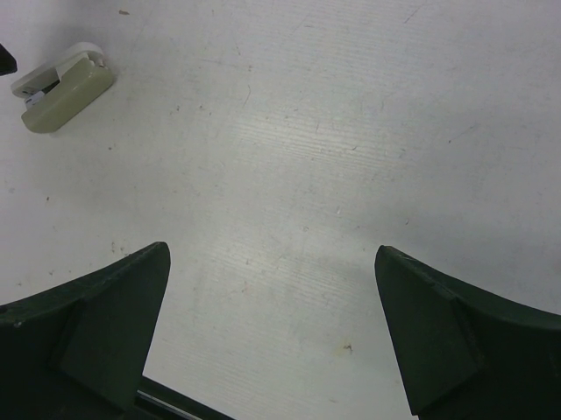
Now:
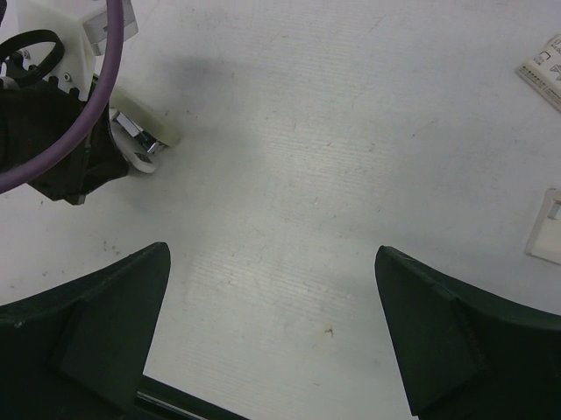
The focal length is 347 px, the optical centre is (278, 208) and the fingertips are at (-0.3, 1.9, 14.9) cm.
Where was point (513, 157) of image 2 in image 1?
out of view
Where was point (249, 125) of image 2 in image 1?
[267, 124]
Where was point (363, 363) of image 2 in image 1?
[383, 382]
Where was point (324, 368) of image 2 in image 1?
[341, 385]
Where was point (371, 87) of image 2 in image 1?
[404, 86]
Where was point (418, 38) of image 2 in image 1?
[460, 32]
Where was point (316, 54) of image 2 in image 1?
[344, 48]
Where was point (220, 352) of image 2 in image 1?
[232, 362]
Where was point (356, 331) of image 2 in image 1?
[376, 349]
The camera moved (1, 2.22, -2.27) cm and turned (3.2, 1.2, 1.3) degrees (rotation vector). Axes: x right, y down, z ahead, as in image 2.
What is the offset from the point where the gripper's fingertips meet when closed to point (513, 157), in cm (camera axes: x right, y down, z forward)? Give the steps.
Match in image 1: out of view, so can't triangulate
Depth by eye ≈ 26.8 cm
Right of the camera ≈ 18.4 cm
Down from the camera ≈ -4.0 cm
From the fingertips = (right, down, depth) − fingertips = (18.4, -4.0, 26.8) − (-0.3, 1.9, 14.9) = (18.7, -5.9, 11.9) cm
Between the fingers? no
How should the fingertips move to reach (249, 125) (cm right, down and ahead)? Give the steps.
Match in image 1: (267, 124)
Lens distortion: small
With the camera's turn undone = (267, 124) rotated by (-3.2, -1.2, -1.3) degrees = (258, 145)
Shift in y = 145 − 125 = 20 px
Pixels from centre = 145 − 208 = -63 px
Depth = (focal length × move down − pixels from centre × move ahead) / shift = (347 × 2.22 − (-63) × (-2.27)) / 20 = (770.34 − 143.01) / 20 = 627.33 / 20 = 31.4 cm
Right of the camera = (x − centre x) × depth / focal length = (249 − 278) × 31.4 / 347 = -2.6 cm
Down from the camera = (y − centre y) × depth / focal length = (125 − 208) × 31.4 / 347 = -7.5 cm
From the fingertips = (right, down, depth) − fingertips = (-2.6, -7.5, 31.4) − (-0.3, 1.9, 14.9) = (-2.3, -9.4, 16.5) cm
Between the fingers? no
